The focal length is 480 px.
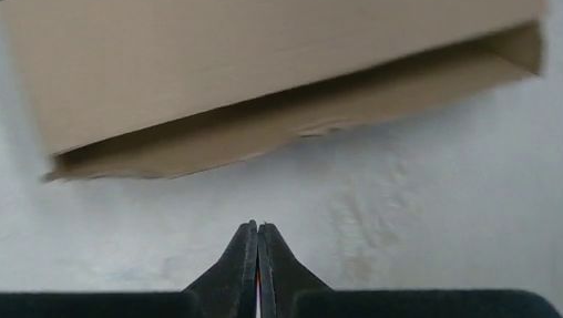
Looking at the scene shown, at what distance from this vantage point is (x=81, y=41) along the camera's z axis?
0.182 metres

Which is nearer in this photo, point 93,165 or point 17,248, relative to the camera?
point 93,165

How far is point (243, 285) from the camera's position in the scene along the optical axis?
92 mm

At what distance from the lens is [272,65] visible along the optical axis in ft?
0.687

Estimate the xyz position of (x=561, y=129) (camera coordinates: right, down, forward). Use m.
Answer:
(0.202, -0.022, 0.352)

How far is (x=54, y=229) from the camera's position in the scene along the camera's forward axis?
24.4cm

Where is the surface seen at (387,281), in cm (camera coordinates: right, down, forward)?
(6.7, 7.8, 31.5)

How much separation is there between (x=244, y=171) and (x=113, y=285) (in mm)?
93

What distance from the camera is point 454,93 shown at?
0.243 m

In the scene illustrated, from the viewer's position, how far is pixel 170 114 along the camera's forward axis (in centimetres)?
19.7

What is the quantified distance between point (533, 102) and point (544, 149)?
0.035 m

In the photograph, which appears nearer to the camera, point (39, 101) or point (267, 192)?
point (39, 101)

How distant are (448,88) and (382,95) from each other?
37 millimetres

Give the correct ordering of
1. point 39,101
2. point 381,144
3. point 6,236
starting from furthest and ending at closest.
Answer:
1. point 381,144
2. point 6,236
3. point 39,101

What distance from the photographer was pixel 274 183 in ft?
0.924

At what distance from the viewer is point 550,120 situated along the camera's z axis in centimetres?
34.8

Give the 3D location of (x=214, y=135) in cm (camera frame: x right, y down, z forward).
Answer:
(-3.2, -1.1, 22.5)

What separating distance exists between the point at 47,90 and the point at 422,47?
0.170m

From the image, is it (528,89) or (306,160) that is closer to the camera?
(306,160)

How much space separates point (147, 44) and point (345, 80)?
0.101m

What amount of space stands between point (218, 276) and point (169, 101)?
0.376ft

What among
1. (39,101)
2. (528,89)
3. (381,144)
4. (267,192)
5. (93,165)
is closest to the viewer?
(39,101)

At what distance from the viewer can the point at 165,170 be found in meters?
0.205
